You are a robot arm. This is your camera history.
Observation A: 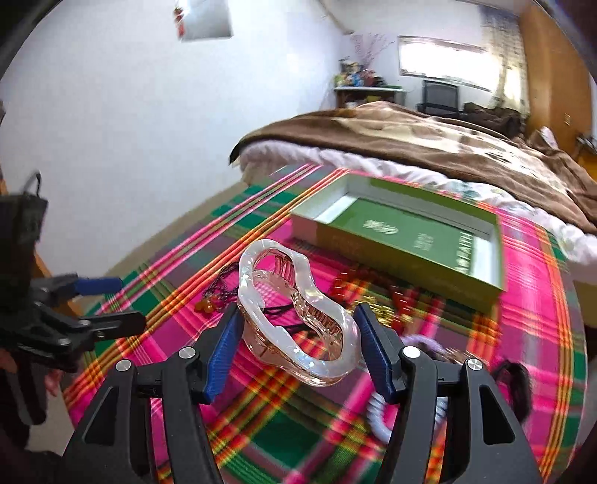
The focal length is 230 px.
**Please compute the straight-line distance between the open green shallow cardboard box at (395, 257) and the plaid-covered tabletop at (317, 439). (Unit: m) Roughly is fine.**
0.16 m

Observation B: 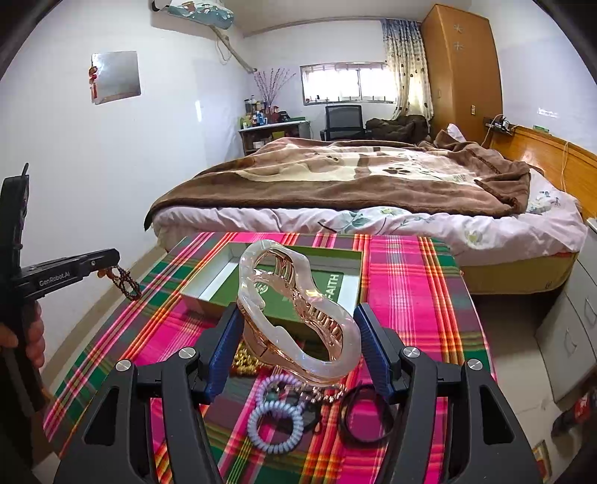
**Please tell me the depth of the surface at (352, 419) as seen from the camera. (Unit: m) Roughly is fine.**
0.17 m

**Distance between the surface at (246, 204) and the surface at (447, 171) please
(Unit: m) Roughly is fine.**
1.07 m

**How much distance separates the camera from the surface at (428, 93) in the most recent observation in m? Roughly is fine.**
1.78 m

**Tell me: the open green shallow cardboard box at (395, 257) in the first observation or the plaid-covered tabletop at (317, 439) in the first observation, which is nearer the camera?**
the plaid-covered tabletop

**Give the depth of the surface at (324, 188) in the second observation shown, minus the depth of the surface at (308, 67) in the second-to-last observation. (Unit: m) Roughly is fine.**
-0.84 m

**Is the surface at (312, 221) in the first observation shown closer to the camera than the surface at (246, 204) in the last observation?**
yes

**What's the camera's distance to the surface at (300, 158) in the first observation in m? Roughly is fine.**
0.67 m

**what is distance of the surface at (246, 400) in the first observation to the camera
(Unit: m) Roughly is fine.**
0.14 m

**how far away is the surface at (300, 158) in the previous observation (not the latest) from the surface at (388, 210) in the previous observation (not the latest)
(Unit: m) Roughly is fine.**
0.45 m

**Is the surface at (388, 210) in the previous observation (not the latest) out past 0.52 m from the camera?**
no

